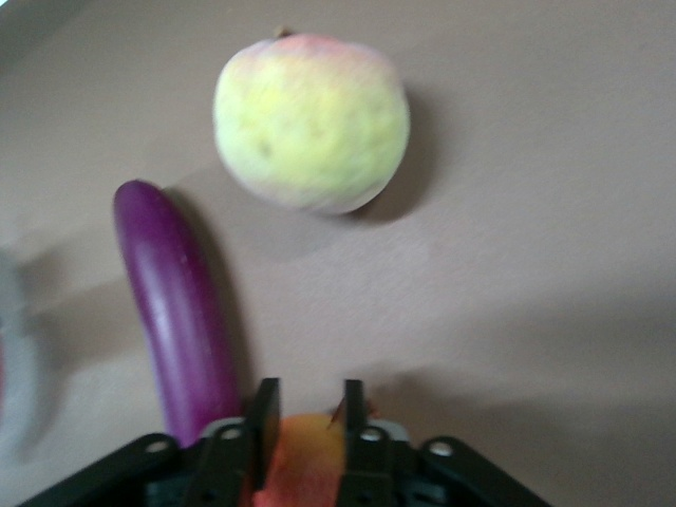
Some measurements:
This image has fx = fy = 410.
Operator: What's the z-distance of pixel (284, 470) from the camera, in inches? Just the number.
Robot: 5.4
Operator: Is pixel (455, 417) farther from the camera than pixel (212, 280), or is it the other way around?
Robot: pixel (212, 280)
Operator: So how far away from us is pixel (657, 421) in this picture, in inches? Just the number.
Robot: 6.1
